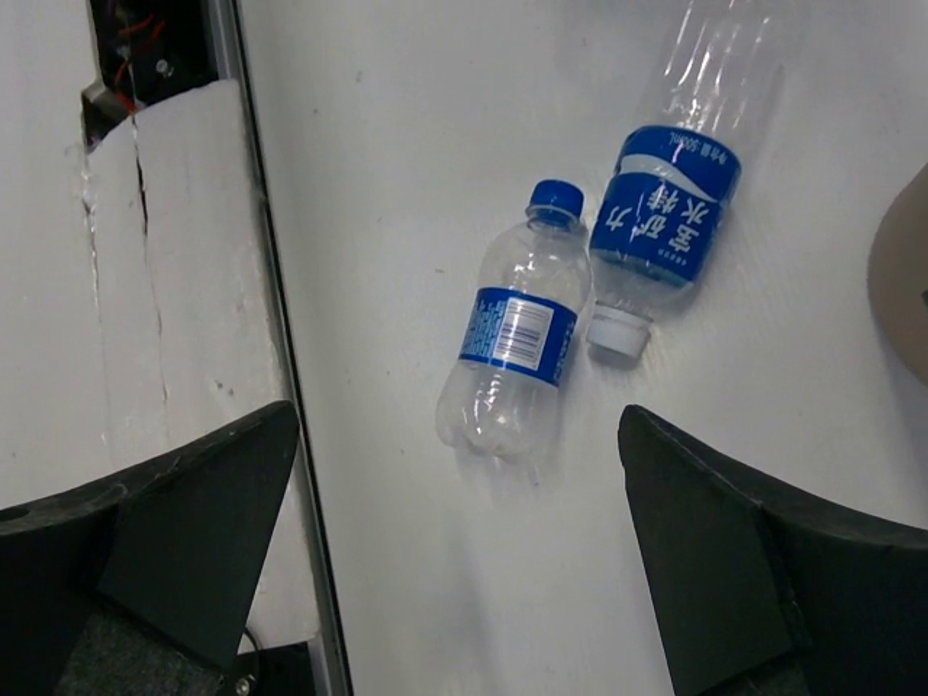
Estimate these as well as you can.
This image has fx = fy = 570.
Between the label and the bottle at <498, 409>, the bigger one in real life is the bottle.
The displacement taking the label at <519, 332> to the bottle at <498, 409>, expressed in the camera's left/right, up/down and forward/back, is 11 millimetres to the left, 38 millimetres down and 3 millimetres back.
